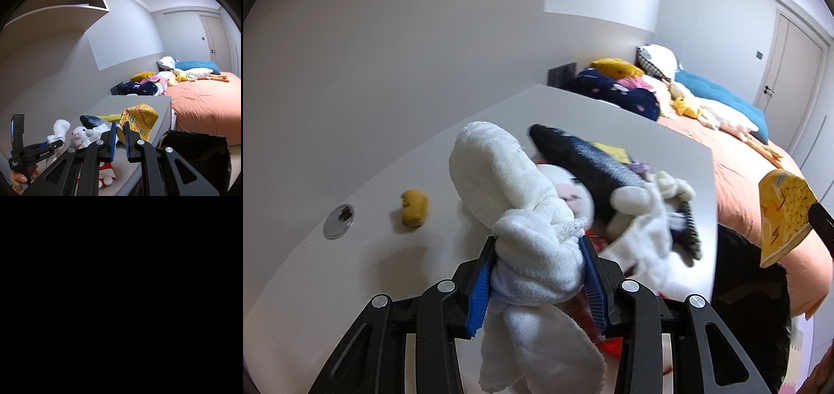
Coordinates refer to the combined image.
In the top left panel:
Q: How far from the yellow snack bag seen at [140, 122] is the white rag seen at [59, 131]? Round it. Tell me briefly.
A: 9in or so.
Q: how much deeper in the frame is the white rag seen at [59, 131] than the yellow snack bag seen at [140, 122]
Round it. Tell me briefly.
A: Around 2in deeper.
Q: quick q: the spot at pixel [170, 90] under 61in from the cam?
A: Yes.
